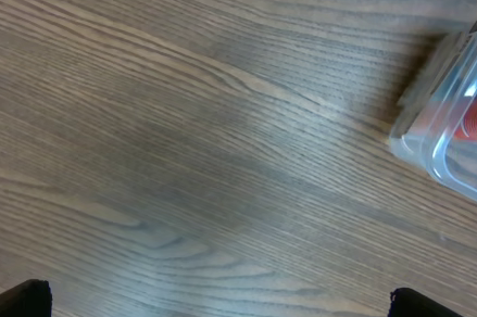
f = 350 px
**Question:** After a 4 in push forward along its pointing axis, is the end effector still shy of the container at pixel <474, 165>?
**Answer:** Yes.

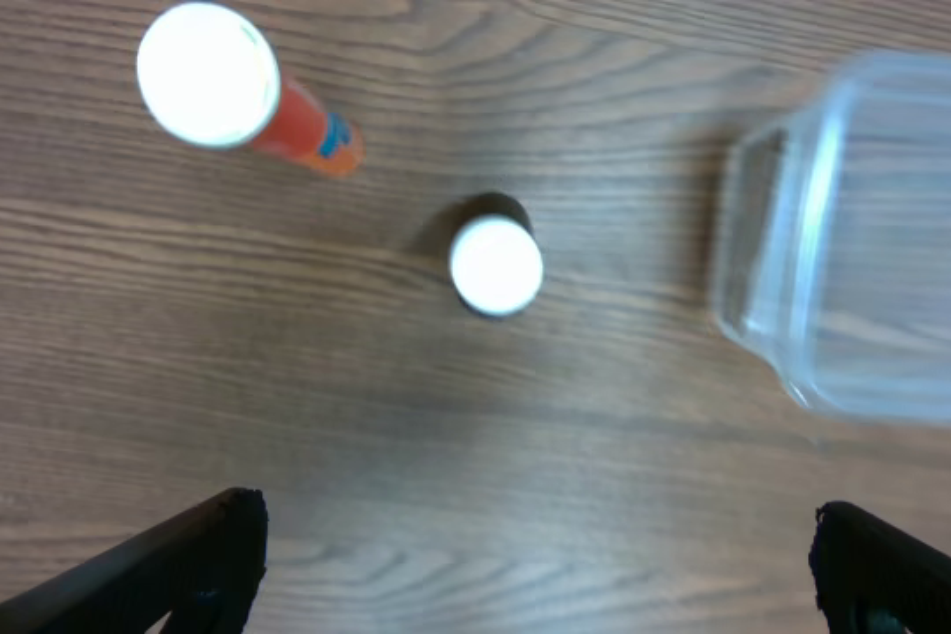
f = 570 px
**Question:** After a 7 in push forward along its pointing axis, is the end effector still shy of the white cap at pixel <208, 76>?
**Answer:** No.

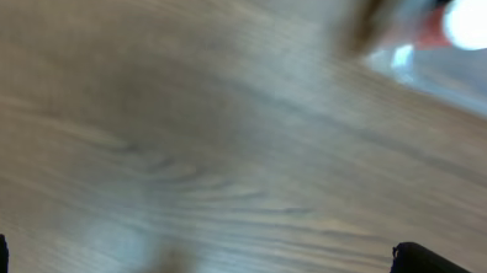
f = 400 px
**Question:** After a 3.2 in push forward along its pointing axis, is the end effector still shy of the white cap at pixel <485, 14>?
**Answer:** Yes.

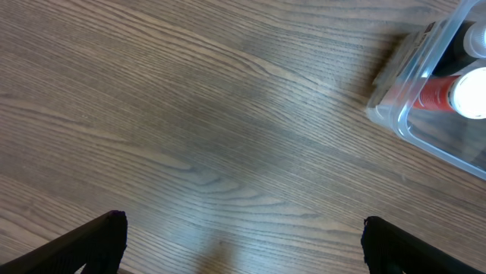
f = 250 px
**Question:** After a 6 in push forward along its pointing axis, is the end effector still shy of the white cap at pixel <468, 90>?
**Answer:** No.

